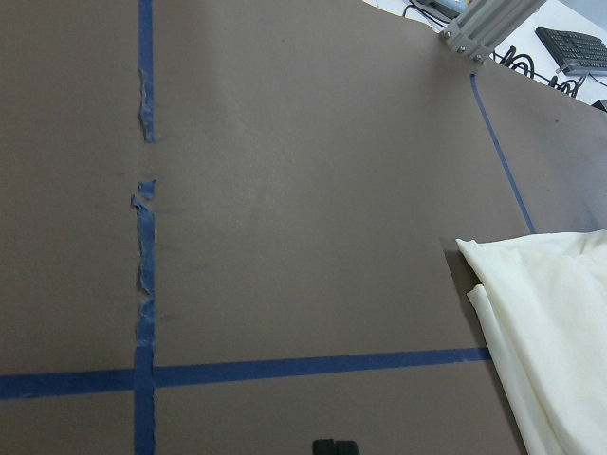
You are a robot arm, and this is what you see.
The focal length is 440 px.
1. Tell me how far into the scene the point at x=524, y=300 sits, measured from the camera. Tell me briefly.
I'd say 40.3 cm.
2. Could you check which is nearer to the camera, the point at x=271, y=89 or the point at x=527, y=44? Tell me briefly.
The point at x=271, y=89, it seems.
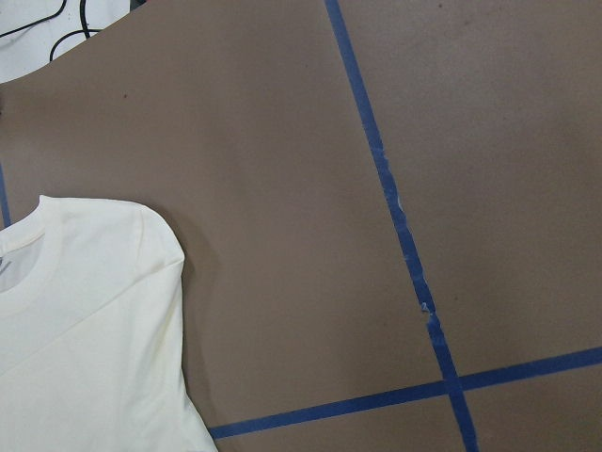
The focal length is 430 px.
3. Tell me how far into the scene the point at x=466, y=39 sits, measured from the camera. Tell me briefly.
I'd say 31.5 cm.
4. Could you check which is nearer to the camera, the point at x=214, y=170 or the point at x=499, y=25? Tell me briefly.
The point at x=499, y=25, it seems.
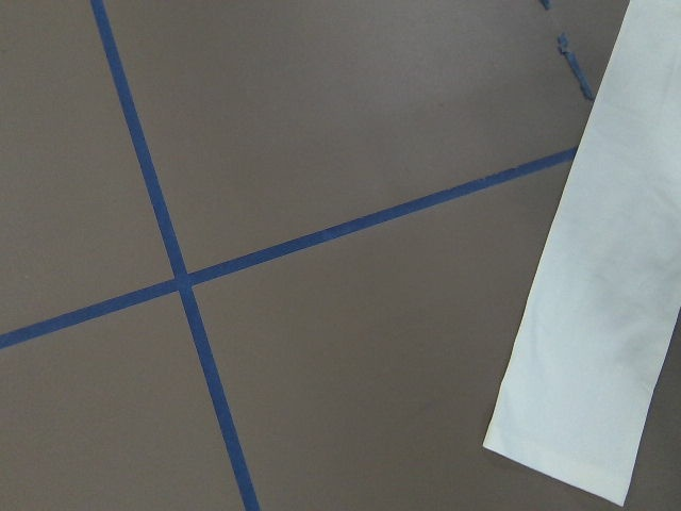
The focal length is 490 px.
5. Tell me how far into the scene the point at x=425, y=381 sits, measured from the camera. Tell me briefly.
I'd say 39.2 cm.
